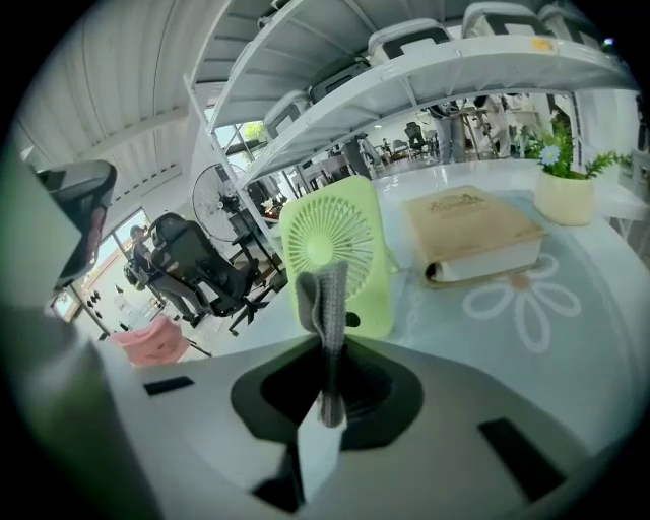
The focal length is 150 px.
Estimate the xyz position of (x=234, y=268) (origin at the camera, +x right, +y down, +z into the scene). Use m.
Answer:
(-0.701, 0.076, 0.996)

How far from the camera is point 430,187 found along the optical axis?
1.525ft

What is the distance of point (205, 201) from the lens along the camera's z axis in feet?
9.005

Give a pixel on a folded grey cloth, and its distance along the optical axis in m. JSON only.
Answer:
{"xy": [322, 301], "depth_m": 0.096}

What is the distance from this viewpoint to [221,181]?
119.93 inches

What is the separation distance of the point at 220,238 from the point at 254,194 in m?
1.496

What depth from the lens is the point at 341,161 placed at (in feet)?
7.374

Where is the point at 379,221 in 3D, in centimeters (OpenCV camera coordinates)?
(4.3, -3.2, 12.9)

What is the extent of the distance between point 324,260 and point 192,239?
1021 millimetres

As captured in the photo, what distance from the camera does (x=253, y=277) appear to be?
1177 mm

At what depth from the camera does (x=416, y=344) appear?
12.4 centimetres

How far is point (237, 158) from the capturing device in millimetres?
3423

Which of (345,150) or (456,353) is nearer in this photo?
(456,353)

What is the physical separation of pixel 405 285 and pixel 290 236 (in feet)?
0.532

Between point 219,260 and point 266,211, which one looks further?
point 266,211

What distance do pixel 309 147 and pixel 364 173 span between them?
1655 millimetres

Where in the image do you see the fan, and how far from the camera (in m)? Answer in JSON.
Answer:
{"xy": [350, 230], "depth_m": 0.143}

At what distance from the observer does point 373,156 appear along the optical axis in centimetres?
207.2
